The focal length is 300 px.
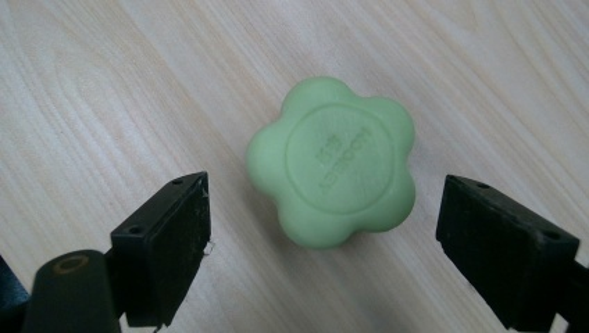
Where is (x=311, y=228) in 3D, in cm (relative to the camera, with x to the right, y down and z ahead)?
(0.6, 2.1, 10.4)

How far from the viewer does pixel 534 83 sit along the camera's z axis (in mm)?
149

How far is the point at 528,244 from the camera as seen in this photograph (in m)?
0.063

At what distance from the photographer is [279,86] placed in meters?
0.143

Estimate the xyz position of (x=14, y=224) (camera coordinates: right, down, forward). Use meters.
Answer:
(-0.123, 0.026, 0.132)

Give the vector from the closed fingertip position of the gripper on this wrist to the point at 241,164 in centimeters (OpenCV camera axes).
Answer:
(-3.3, -0.7, 2.7)

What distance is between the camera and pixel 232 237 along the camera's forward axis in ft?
0.449

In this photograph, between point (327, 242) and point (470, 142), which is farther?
point (470, 142)

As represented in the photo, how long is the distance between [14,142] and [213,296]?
0.371 feet

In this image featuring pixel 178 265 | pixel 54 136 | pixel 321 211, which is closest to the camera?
pixel 178 265

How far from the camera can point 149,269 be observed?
6.3cm

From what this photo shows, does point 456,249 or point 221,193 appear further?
point 221,193

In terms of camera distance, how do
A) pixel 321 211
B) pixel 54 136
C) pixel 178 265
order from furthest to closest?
pixel 54 136
pixel 321 211
pixel 178 265

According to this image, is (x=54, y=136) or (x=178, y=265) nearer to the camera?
(x=178, y=265)

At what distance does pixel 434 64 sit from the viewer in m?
0.147

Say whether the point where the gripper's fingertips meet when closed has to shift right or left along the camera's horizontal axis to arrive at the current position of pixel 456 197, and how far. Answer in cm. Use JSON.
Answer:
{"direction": "right", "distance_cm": 3.7}

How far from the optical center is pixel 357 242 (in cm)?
14.0

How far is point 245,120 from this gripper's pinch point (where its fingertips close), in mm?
51

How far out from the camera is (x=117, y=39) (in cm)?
14.1

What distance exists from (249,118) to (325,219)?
0.209 ft

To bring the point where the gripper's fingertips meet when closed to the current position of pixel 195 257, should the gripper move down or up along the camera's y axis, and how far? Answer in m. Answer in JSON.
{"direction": "down", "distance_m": 0.019}

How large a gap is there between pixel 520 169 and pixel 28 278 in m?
0.232

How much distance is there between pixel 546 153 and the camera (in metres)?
0.147

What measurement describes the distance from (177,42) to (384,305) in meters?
0.156

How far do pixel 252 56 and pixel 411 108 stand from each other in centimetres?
8.1

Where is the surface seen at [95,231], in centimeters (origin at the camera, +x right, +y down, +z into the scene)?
(-8.9, 2.9, 13.4)

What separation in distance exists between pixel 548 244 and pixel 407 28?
0.397ft
